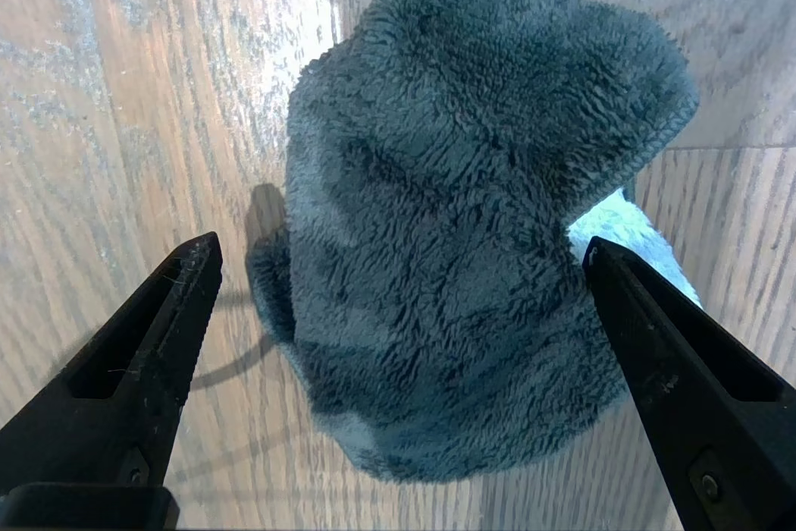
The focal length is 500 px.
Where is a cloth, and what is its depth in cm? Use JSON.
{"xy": [454, 247], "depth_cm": 12.3}
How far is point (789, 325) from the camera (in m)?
0.166
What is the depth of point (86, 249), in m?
0.181
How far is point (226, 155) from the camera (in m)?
0.161
